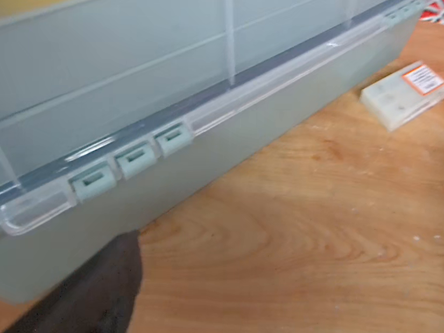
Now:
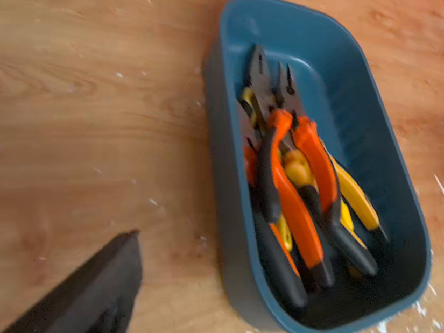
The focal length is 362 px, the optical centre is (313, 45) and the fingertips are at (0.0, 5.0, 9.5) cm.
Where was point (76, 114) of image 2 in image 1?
[388, 279]
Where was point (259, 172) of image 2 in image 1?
out of view
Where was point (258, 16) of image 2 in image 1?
out of view
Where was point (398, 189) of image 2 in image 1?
out of view
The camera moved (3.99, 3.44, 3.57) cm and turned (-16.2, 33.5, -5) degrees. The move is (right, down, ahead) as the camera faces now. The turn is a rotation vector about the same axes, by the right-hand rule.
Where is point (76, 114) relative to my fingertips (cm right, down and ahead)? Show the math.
Match in image 1: (388, 279)
Lens distortion: small
With the camera's turn undone = (388, 279) rotated by (16.2, -33.5, 5) degrees = (156, 158)
Shift in x = 156 - 76 = 80 px
Pixels from centre = 156 - 313 = -157 px
Depth = (focal length * move right - pixels from centre * move ahead) / shift = (362 * 3.99 - (-157) * 3.57) / 80 = (1444.38 - (-560.49)) / 80 = 2004.87 / 80 = 25.1 cm
Right of the camera ~ -16.6 cm
Down from the camera ~ 4.5 cm
From the fingertips = (right, down, depth) - fingertips = (-16.6, 4.5, 25.1) - (0.0, 5.0, 9.5) = (-16.6, -0.5, 15.6) cm
Between the fingers? no
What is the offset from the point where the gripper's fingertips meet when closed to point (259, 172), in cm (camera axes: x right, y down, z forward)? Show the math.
Match in image 1: out of view, so can't triangulate
Depth ~ 24.8 cm
Right of the camera ~ -3.7 cm
Down from the camera ~ 8.2 cm
From the fingertips = (right, down, depth) - fingertips = (-3.7, 8.2, 24.8) - (0.0, 5.0, 9.5) = (-3.7, 3.2, 15.3) cm
Between the fingers? no
